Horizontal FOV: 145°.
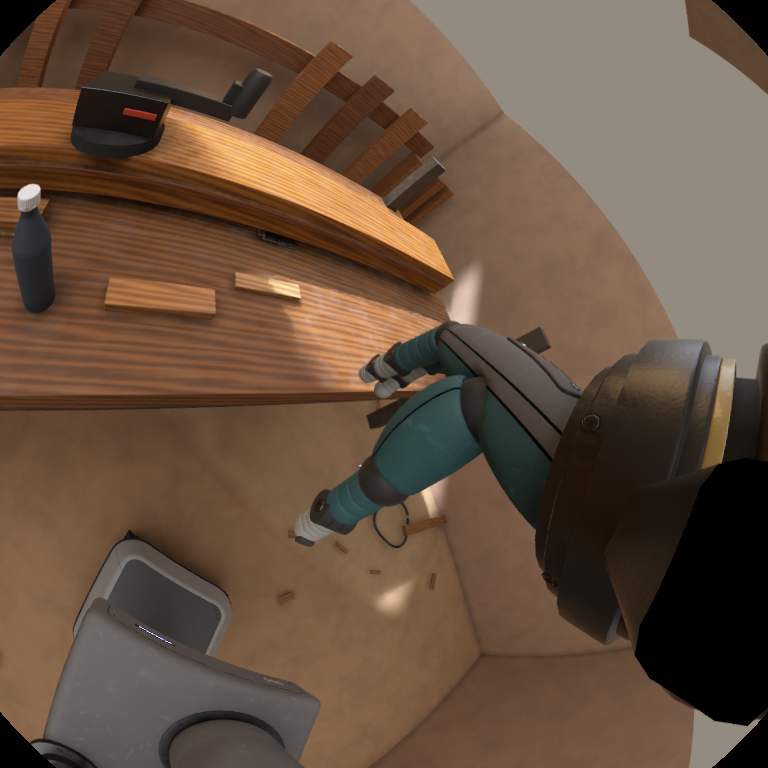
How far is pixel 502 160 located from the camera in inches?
59.74

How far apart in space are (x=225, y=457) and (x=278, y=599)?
0.630 metres

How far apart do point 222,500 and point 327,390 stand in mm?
836

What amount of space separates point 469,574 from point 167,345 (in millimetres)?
2071

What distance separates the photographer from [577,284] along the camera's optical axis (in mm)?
1308

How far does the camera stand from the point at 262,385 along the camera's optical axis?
0.449 meters

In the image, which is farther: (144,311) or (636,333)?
(636,333)

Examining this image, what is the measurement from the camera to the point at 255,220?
51.8 cm

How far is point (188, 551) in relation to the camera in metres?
0.827

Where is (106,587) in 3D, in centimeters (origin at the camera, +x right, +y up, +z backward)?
(-74.8, -54.8, -43.7)

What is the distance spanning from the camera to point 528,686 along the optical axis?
40.13 inches

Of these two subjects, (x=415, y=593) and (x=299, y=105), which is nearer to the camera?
(x=299, y=105)

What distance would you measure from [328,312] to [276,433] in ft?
2.856

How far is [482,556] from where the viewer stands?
1.643m

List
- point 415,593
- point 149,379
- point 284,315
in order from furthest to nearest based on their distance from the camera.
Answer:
point 415,593 → point 284,315 → point 149,379

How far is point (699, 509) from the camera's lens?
1.7 cm

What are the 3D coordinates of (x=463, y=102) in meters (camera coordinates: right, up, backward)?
(0.526, 1.862, -1.352)

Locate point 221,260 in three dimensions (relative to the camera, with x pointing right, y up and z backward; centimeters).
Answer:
(-29.8, 22.6, -47.2)

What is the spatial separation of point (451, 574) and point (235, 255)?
2075 mm

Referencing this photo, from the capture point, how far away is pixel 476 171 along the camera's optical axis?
165.1 cm

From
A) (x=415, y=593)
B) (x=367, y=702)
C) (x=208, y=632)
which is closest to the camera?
(x=208, y=632)

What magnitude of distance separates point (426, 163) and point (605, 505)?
53.67 inches

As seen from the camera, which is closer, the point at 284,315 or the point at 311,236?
the point at 284,315
